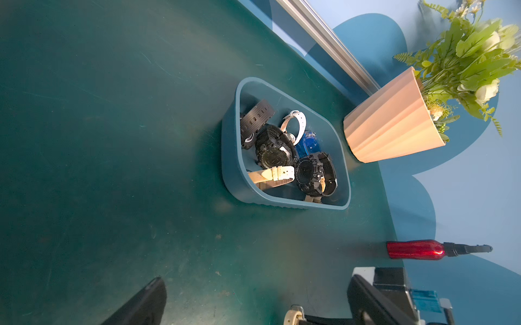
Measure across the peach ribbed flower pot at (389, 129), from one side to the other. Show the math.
True size ~ 16.8 cm
Edges: (375, 93), (401, 155)
Size in the image = sqrt((401 - 375)**2 + (155 - 93)**2) = 67 px
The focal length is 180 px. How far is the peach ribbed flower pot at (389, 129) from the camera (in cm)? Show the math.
Depth = focal length * true size / size in the image = 180 * 16.8 / 67 = 45.1 cm
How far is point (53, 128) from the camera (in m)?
0.157
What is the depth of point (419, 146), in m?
0.439
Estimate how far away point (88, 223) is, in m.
0.156
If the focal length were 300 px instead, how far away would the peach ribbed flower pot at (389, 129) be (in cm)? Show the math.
Depth = focal length * true size / size in the image = 300 * 16.8 / 67 = 75.2 cm
